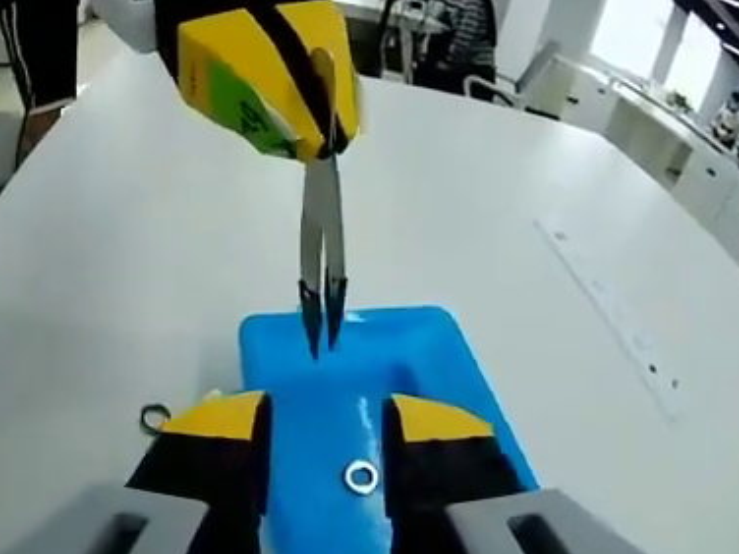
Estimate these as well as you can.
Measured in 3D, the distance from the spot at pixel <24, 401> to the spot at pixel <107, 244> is 14.2 centimetres.
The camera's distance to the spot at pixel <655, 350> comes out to 35.5 centimetres.
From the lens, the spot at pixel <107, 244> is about 26.6 centimetres away.
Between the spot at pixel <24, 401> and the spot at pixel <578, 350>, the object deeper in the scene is the spot at pixel <578, 350>.
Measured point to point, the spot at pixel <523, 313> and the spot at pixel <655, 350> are 17.2 centimetres apart.
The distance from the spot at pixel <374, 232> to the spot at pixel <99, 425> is 27.3 centimetres.
